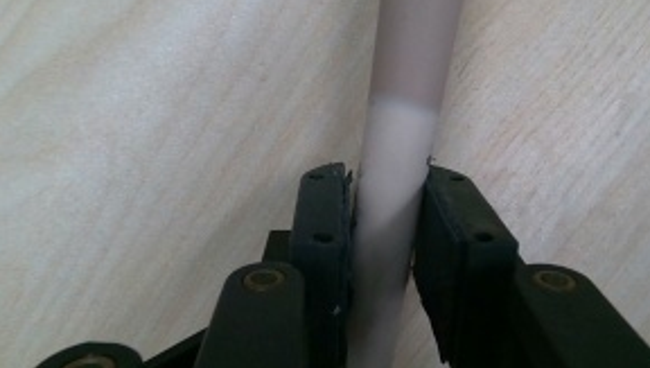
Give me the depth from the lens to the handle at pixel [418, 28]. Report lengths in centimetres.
I'd estimate 8.4 cm.
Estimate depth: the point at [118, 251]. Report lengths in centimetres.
Estimated at 11.8 cm.
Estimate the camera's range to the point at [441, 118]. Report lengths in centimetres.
The point at [441, 118] sits about 11.7 cm away.
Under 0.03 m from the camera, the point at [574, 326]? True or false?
False
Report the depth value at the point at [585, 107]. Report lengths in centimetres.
It's 11.6 cm away.
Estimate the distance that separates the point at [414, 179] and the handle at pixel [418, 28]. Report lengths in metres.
They're about 0.027 m apart.
